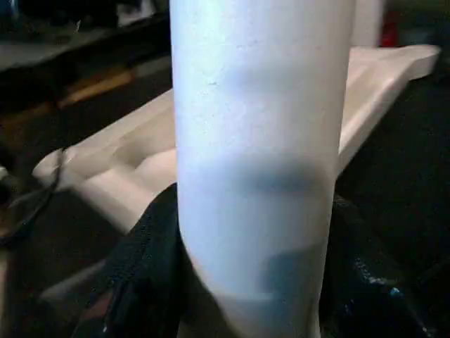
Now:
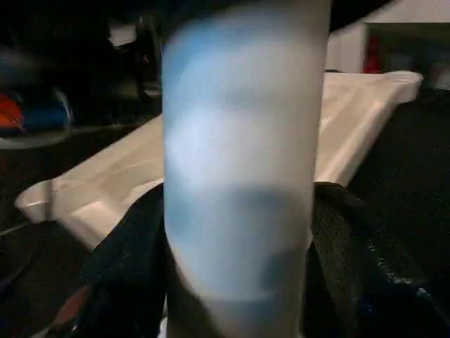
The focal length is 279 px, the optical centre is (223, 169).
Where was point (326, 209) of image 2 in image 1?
on the gripper
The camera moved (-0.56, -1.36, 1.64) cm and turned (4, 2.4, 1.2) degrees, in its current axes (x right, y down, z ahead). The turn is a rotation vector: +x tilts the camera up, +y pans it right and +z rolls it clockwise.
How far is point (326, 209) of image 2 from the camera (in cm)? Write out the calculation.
Match in image 1: it moves with the camera, so can't triangulate
Estimated depth: about 8.1 cm
